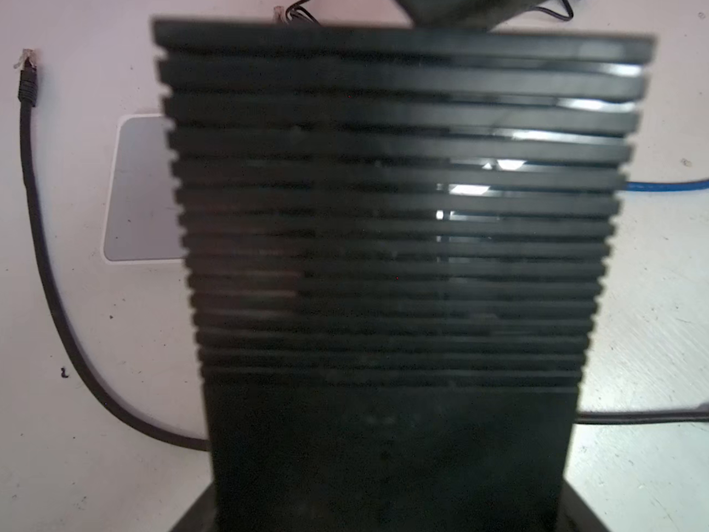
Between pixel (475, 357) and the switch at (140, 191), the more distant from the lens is the switch at (140, 191).
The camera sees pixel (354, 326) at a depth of 6 centimeters.
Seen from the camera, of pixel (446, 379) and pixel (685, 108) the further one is pixel (685, 108).
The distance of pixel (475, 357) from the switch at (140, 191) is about 27 centimeters.
